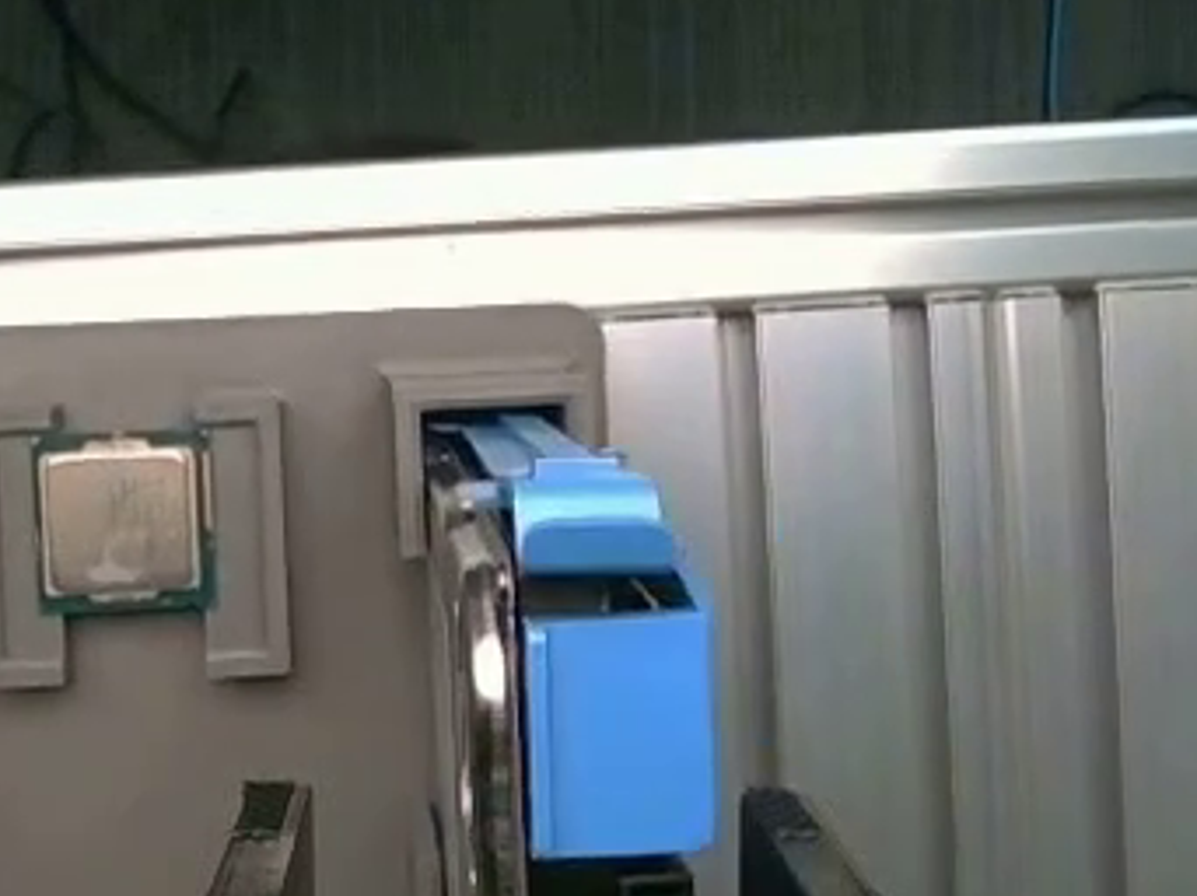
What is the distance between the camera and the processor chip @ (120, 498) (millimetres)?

Estimated at 287 mm.

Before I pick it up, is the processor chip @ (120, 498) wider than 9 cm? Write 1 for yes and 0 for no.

0

